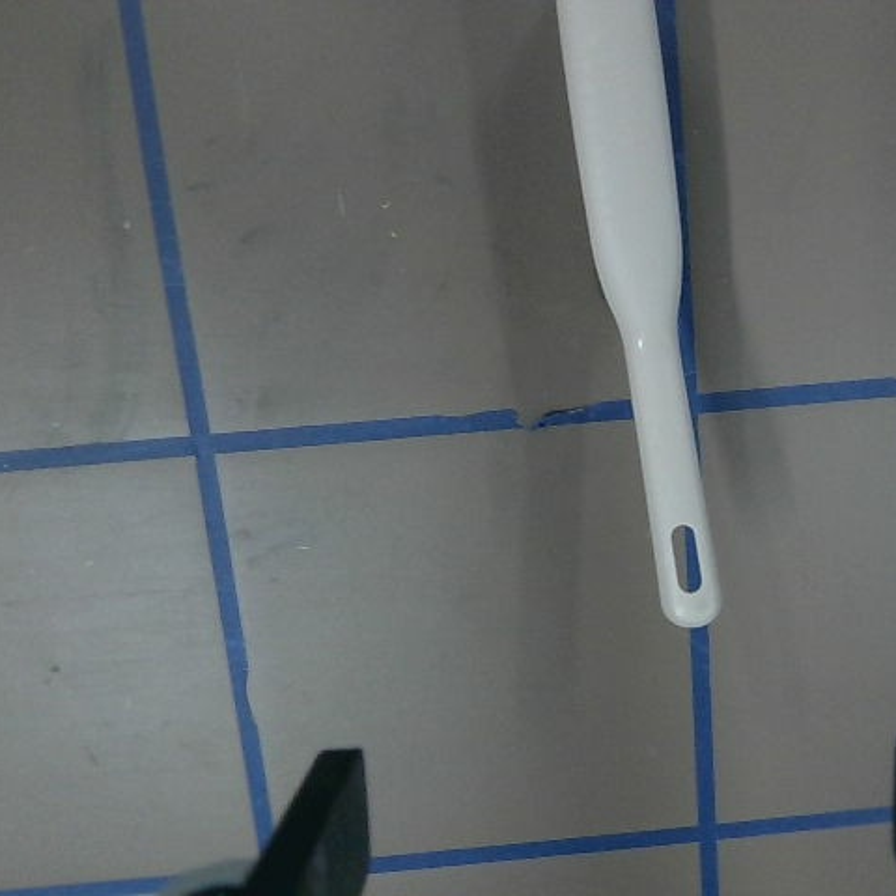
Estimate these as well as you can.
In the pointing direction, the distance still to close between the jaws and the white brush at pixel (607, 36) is 0.203 m.
